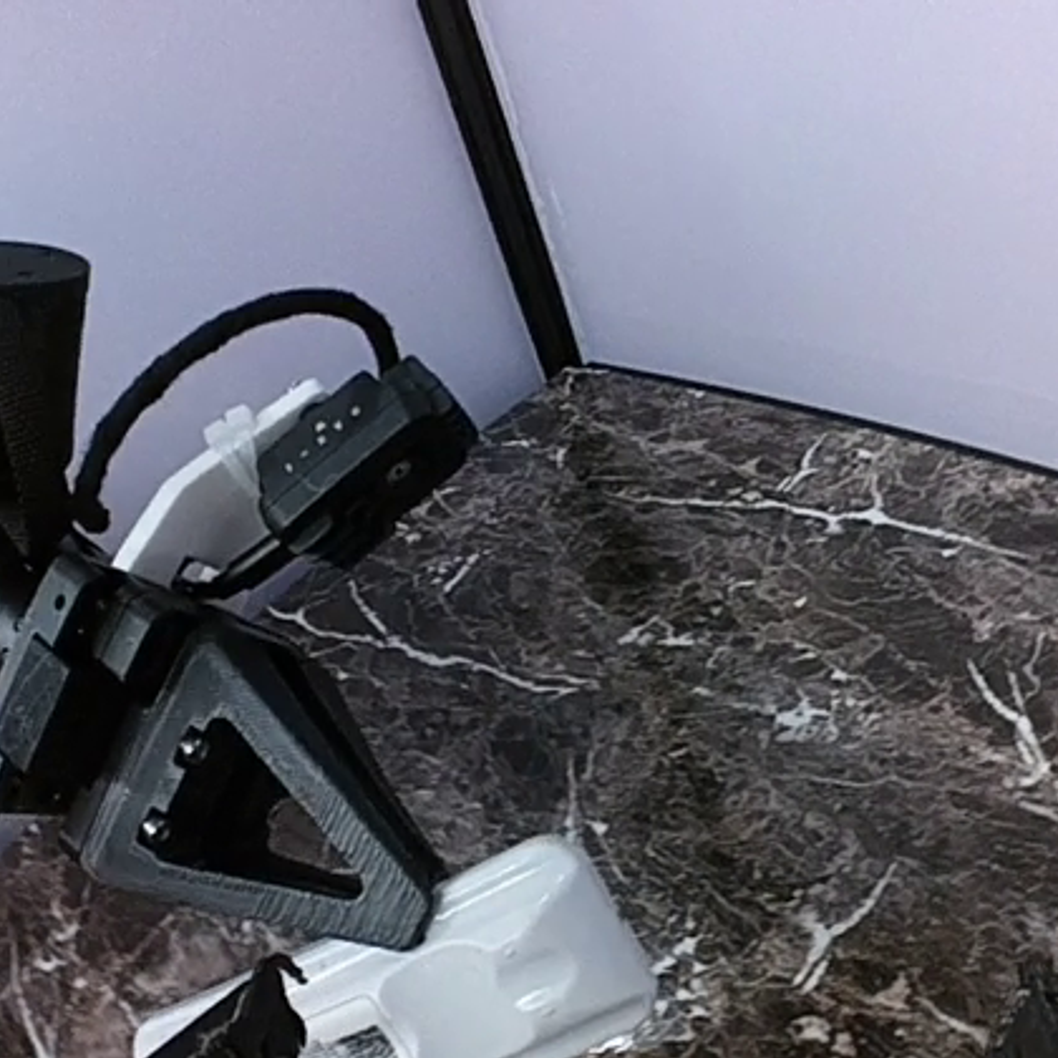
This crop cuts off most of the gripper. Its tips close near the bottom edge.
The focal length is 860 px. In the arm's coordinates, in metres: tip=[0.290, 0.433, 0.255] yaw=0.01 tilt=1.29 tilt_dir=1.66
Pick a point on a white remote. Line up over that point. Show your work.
White remote: at (530, 971)
Where the gripper would land: below the image
Gap right in the image: about -0.040 m
Gap up in the image: about 0.039 m
Image right, in the arm's axes = (cos(yaw), sin(yaw)) = (cos(0.01), sin(0.01)) = (1.000, 0.010)
Image up, in the arm's axes = (-sin(yaw), cos(yaw)) = (-0.010, 1.000)
Move = gap right * image right + gap up * image up = -0.040 * (1.000, 0.010) + 0.039 * (-0.010, 1.000) = (-0.040, 0.039) m
Target = tip + move = (0.290, 0.433) + (-0.040, 0.039) = (0.250, 0.472) m
Length of the move = sqrt((-0.040)^2 + 0.039^2) = 0.056 m
Lined up before the move (within 0.02 m)? 0.056 >= 0.02, so no
